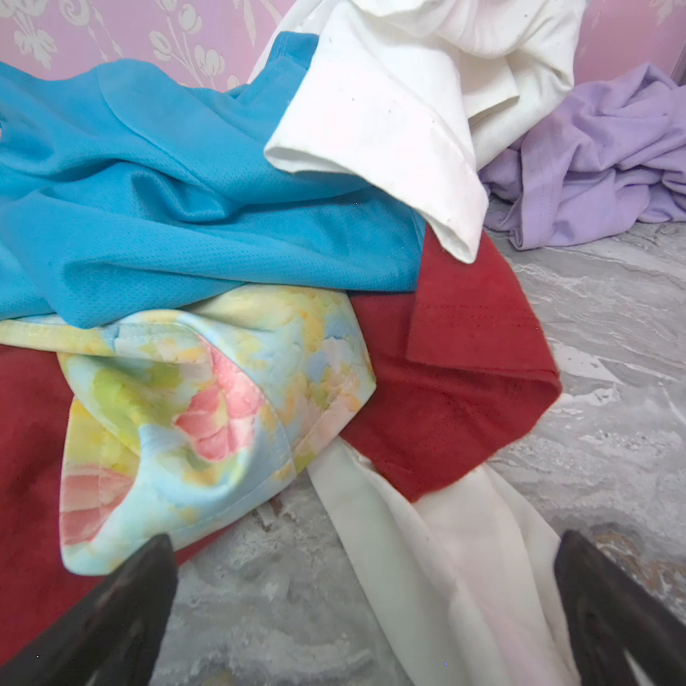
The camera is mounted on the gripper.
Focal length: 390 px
depth reading for the lavender cloth at <631, 155>:
27.8 cm
end effector aim correction toward the floral cloth at <200, 401>:
left: 5.9 cm and up: 0.1 cm
in-hand camera vertical offset from the tool axis to the lavender cloth at <631, 155>:
up: 7.0 cm
L/R offset from the fingertips to the lavender cloth at <631, 155>:
right: 19.9 cm
